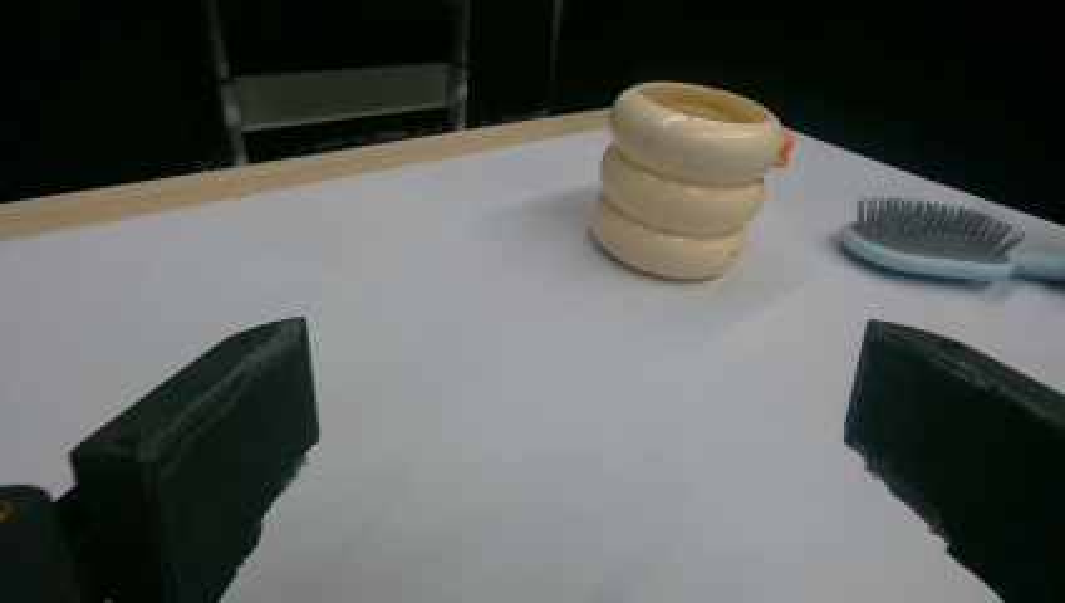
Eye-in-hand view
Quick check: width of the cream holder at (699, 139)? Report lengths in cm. 9.6 centimetres
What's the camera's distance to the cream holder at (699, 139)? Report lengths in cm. 28.9 centimetres
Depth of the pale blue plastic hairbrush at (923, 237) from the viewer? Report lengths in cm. 38.8 centimetres
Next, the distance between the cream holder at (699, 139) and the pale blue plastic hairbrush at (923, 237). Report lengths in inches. 8.6 inches
